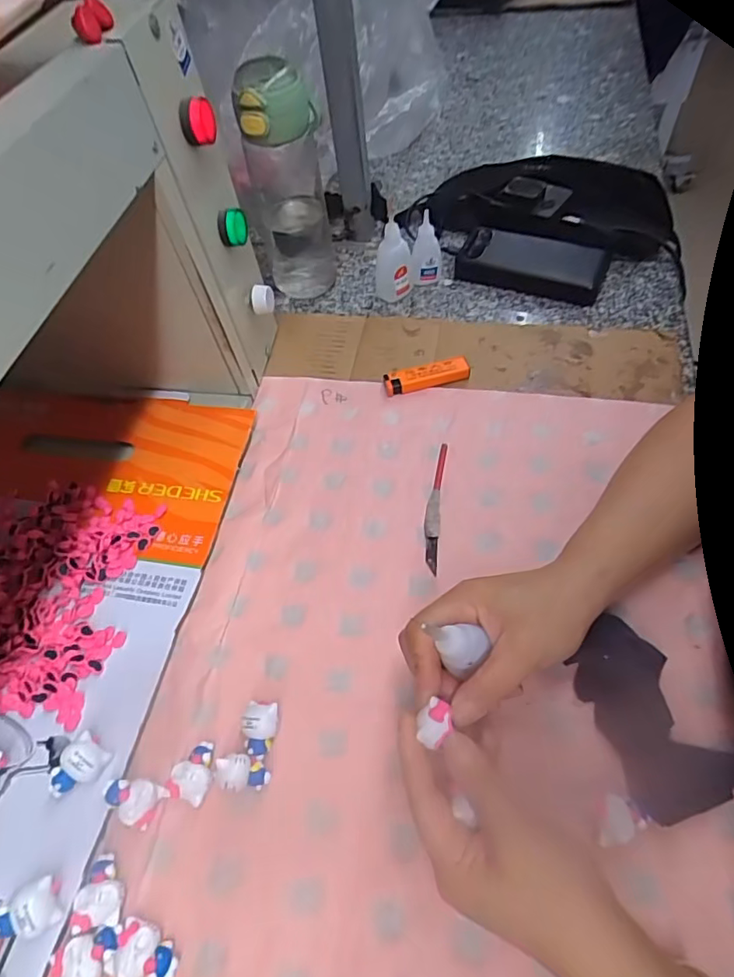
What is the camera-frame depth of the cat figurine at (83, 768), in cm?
33.7
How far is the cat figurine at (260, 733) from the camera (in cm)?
35.0
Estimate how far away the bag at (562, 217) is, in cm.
62.5
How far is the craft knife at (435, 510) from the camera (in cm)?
44.2
